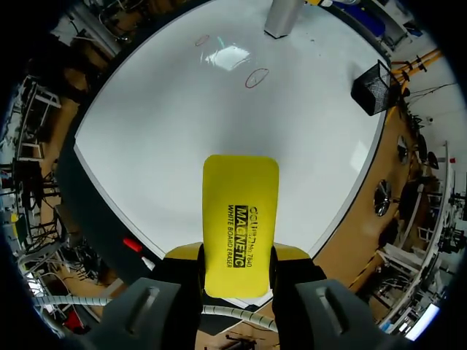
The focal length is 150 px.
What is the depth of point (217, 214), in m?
0.09
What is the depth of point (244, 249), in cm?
8.5
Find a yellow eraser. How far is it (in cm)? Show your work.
Position in the image: (241, 184)
Edge pixels: (203, 225), (275, 227)
Size in the image = √((275 − 203)² + (227 − 225)²) = 72 px
Real size ≈ 4.4 cm
Depth = focal length × real size ÷ size in the image = 150 × 4.4 ÷ 72 = 9.2 cm
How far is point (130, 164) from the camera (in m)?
0.22
